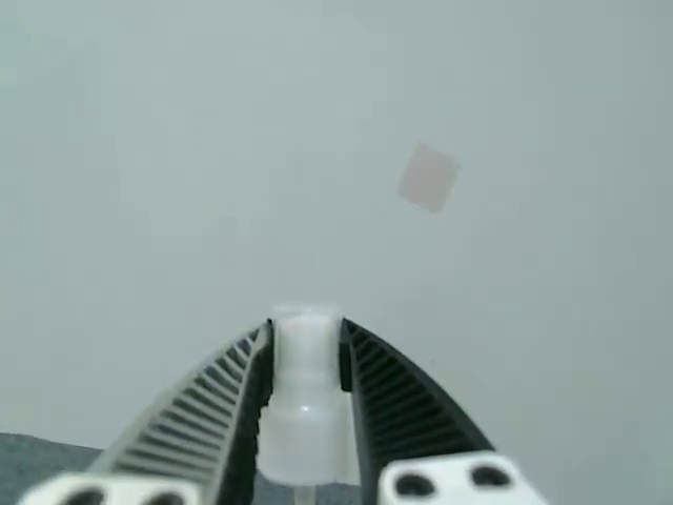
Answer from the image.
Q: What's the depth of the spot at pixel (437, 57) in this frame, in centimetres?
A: 43.6 centimetres.
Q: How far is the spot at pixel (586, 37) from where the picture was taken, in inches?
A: 17.7 inches.
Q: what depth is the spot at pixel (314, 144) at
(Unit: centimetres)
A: 43.6 centimetres.
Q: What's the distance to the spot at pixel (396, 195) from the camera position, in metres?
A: 0.457 metres.
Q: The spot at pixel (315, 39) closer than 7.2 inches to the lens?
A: No.
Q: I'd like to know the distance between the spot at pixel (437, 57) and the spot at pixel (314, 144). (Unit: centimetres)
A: 13.8 centimetres.
